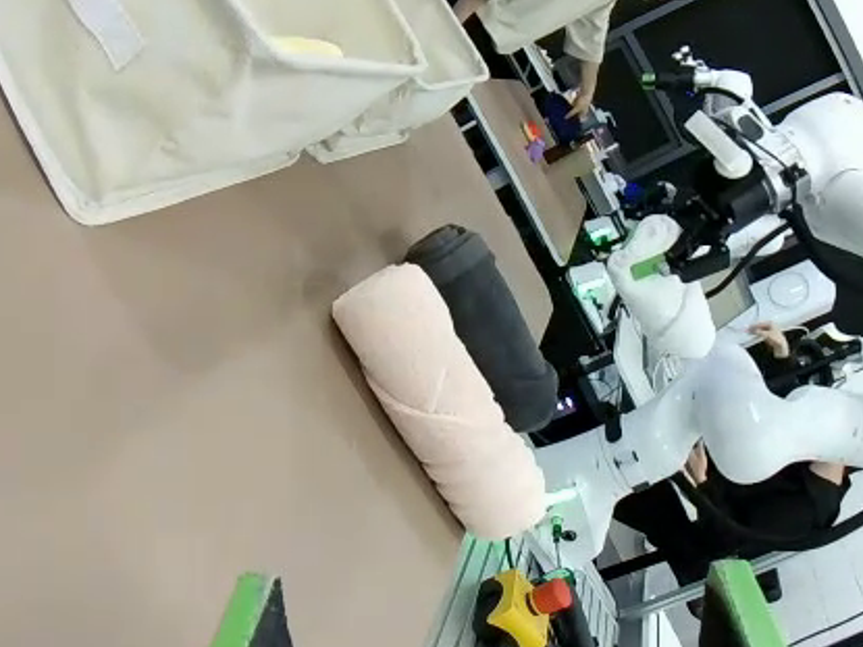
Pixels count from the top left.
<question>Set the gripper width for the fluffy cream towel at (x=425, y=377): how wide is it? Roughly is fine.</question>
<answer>~7cm</answer>
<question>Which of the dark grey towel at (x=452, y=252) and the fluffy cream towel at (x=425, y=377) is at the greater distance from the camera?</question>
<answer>The dark grey towel</answer>
